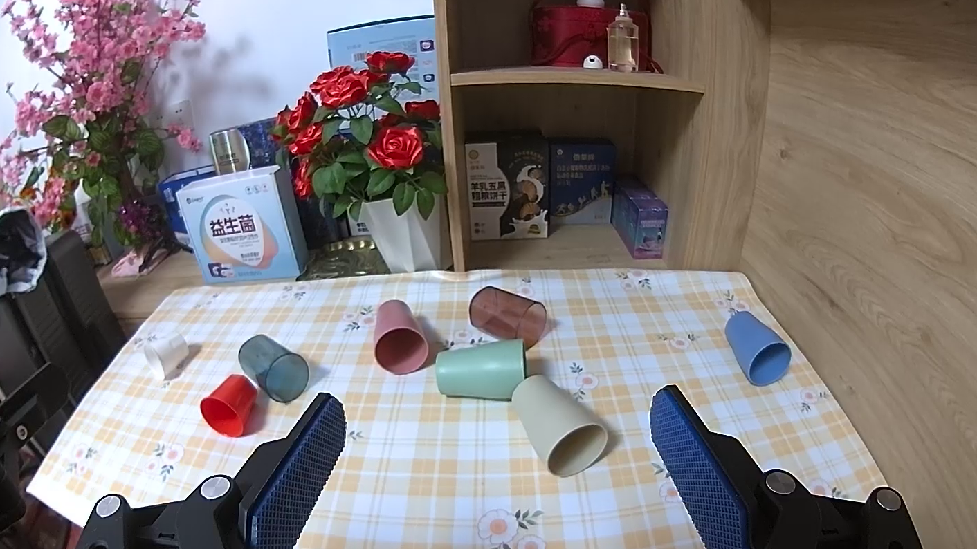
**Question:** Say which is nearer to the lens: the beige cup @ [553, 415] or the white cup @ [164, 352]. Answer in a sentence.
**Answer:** Between the beige cup @ [553, 415] and the white cup @ [164, 352], the one closer to the camera is the beige cup.

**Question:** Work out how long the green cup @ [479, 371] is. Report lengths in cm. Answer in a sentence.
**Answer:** The true length of the green cup @ [479, 371], not its pixel size, is 10.6 centimetres.

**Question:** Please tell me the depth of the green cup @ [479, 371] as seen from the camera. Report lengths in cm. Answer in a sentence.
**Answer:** The range from the camera to the green cup @ [479, 371] is 48.7 centimetres.

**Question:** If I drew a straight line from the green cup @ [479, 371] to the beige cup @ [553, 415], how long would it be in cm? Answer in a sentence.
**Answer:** Measured in 3D, the distance from the green cup @ [479, 371] to the beige cup @ [553, 415] is 11.1 centimetres.

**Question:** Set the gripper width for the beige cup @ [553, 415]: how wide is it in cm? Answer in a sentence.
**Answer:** The breadth of the beige cup @ [553, 415] is about 6.3 centimetres.

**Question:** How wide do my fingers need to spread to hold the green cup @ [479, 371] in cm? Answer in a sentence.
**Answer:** A grasp on the green cup @ [479, 371] requires a jaw opening of about 6.3 centimetres.

